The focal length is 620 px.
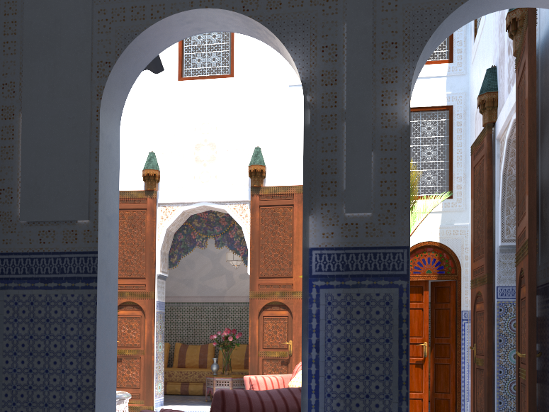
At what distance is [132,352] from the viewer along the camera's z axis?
673 cm

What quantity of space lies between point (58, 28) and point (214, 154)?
4.79 m

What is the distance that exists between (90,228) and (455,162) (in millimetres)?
5116

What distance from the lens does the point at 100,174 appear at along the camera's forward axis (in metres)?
2.02

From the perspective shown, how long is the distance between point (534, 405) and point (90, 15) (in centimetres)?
252

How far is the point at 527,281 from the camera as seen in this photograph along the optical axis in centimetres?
300

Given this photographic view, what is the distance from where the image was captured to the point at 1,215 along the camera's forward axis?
2.21 metres

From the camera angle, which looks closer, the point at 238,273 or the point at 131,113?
the point at 131,113

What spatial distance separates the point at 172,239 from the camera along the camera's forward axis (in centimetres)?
726

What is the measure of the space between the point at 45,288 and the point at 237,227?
5.06 metres

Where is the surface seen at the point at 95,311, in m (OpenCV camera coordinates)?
(-0.60, 0.35, 2.08)

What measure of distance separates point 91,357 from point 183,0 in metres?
1.24

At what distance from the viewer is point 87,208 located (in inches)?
84.6

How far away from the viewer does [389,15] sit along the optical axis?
2.09 meters

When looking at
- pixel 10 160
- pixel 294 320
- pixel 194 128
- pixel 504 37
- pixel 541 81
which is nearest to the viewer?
pixel 10 160

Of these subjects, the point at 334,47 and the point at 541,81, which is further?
the point at 541,81

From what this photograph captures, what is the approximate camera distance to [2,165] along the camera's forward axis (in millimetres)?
2251

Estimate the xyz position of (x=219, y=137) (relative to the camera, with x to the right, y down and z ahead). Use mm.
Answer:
(-610, -731, 7121)

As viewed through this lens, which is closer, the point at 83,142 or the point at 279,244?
the point at 83,142

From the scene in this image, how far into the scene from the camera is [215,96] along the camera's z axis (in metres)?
7.23

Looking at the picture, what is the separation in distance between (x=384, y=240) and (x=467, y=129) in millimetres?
5045

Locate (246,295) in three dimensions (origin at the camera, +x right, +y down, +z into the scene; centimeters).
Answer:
(-42, 130, 905)

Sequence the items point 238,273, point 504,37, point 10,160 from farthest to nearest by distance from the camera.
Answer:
point 238,273 > point 504,37 > point 10,160
